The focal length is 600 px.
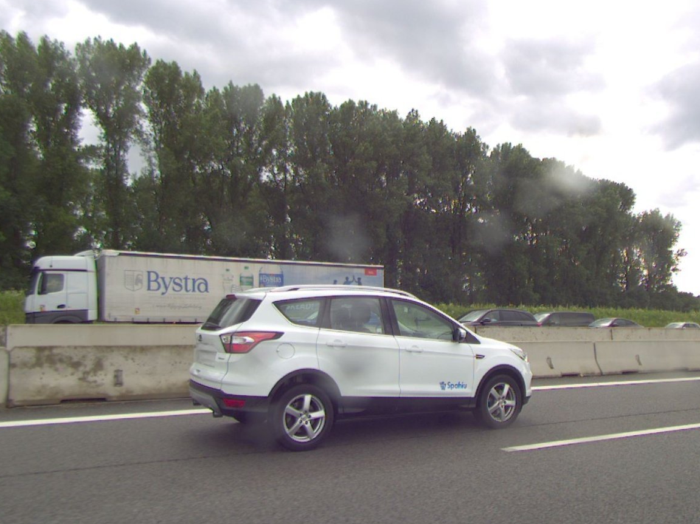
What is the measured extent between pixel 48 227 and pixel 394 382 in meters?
73.1

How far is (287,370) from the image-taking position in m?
6.08

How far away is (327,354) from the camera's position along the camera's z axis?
20.7 ft

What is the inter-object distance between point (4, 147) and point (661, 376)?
69.4 m

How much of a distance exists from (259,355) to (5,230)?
80407 mm

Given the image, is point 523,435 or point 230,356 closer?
point 230,356

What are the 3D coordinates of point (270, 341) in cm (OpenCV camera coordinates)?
(-80, 78, 604)

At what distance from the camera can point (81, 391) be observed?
5.35m

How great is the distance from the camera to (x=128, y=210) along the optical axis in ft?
258

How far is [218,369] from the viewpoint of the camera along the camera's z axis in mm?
5766

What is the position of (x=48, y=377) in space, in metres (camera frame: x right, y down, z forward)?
(-2.51, 0.93, 5.06)

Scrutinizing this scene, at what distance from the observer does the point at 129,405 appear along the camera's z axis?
17.5 ft

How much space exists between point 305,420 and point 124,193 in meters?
78.7

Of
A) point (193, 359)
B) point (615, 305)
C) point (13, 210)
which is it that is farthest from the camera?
point (615, 305)

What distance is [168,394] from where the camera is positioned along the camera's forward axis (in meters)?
5.56

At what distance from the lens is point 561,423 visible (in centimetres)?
757

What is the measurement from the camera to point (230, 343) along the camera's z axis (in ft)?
19.2

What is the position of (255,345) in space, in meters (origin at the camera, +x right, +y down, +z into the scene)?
(-0.94, 0.80, 5.97)

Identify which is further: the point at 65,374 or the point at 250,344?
the point at 250,344

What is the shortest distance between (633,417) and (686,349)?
9481 mm

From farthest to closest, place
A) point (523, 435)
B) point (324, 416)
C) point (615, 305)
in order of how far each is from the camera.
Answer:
point (615, 305) → point (523, 435) → point (324, 416)

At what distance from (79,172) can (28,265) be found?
40.0ft

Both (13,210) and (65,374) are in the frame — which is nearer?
(65,374)
